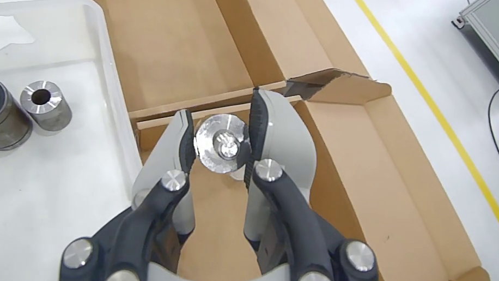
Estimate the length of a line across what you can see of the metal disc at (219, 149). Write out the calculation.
True span ≈ 2.7 cm
Opposite edges: (218, 173), (221, 114)
Apparent span = √((221 − 218)² + (173 − 114)²) = 59 px
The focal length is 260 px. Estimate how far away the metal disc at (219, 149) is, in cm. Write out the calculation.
Depth = focal length × true span / apparent span = 260 × 2.7 / 59 = 11.9 cm
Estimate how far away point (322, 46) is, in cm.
52.6
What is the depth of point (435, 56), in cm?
187.9
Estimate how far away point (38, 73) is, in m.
0.322
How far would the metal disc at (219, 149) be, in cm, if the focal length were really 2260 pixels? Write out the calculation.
Depth = focal length × true span / apparent span = 2260 × 2.7 / 59 = 103.4 cm
